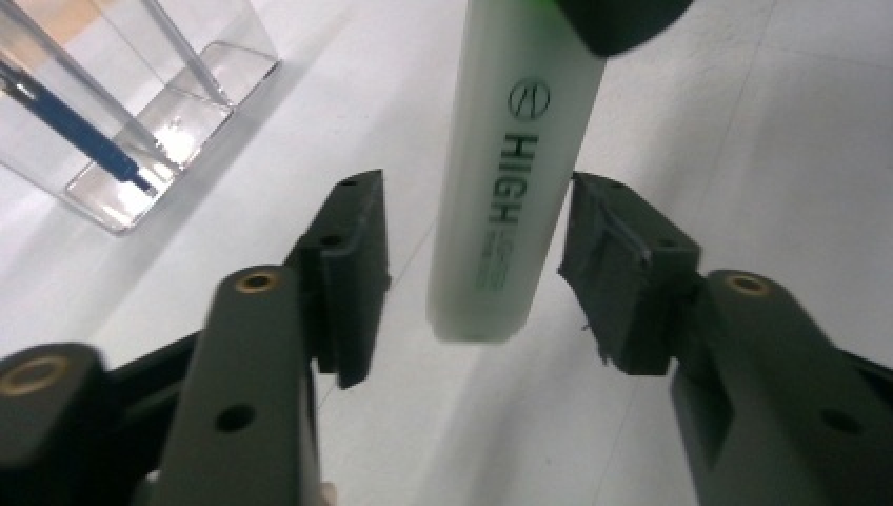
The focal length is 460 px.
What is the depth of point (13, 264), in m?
0.214
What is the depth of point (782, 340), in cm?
6.5
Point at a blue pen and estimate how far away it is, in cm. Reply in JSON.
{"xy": [24, 81], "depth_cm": 15.9}
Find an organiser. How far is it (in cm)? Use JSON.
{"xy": [131, 74], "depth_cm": 18.7}
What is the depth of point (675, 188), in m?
0.178
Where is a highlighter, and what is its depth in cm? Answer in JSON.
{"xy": [531, 70], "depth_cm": 8.2}
